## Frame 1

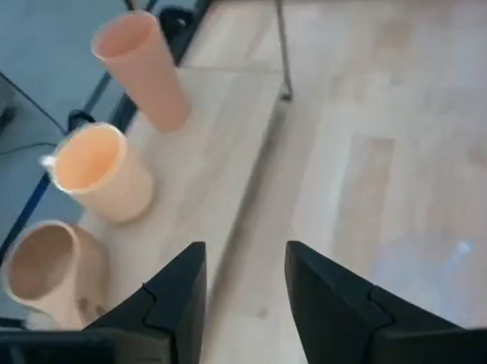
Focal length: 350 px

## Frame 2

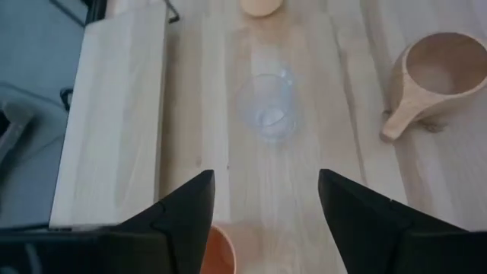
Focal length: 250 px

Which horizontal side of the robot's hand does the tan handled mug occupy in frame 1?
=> Left.
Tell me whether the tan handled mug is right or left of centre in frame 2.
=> Right.
